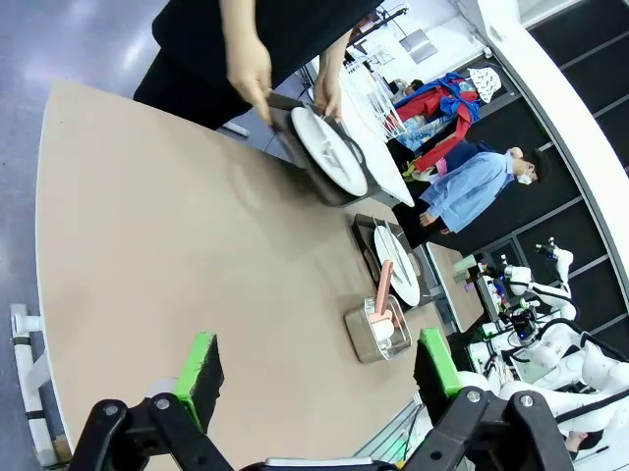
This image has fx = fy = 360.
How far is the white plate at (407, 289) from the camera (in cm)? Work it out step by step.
Actual span ≈ 25.6 cm
Edges: (378, 225), (416, 305)
Span in pixels = √((416 - 378)² + (305 - 225)²) = 89 px
Distance = focal length × actual span / span in pixels = 360 × 25.6 / 89 = 103.6 cm
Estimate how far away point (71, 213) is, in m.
0.323
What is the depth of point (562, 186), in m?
3.592
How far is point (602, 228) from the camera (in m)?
3.138
